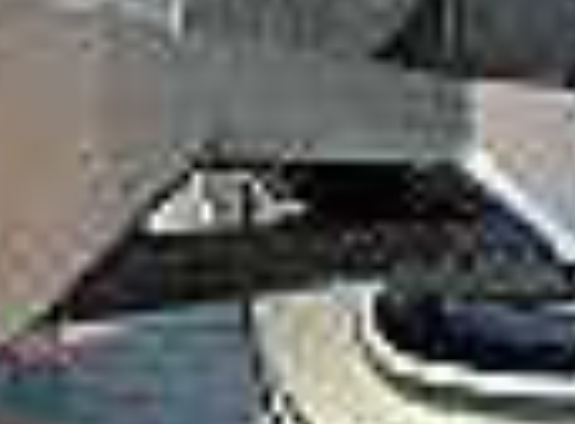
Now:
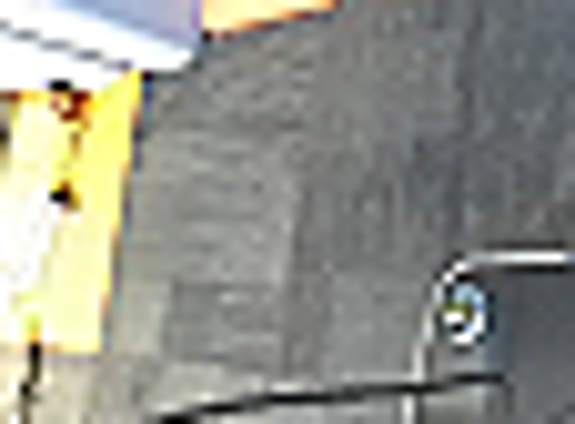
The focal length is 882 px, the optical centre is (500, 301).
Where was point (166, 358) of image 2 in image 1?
out of view
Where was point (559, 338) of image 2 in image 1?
out of view
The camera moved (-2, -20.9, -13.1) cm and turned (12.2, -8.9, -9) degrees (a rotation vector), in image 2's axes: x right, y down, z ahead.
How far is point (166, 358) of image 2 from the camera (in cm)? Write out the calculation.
Same point in image 1: out of view, so can't triangulate
Depth ≈ 170.7 cm
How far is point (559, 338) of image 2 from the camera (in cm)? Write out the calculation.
Same point in image 1: out of view, so can't triangulate
Depth ≈ 78.2 cm
